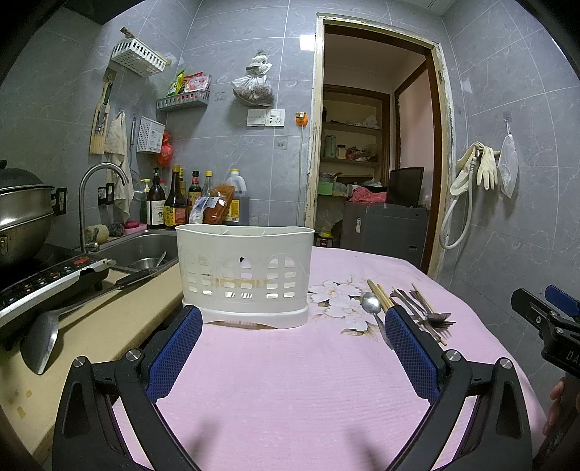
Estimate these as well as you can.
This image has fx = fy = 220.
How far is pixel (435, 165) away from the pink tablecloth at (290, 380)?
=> ~49.6 in
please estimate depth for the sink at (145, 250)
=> ~28.9 in
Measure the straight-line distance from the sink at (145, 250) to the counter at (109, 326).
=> ~24.2 in
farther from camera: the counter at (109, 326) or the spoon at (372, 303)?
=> The spoon
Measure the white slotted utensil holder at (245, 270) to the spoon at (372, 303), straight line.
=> ~8.5 in
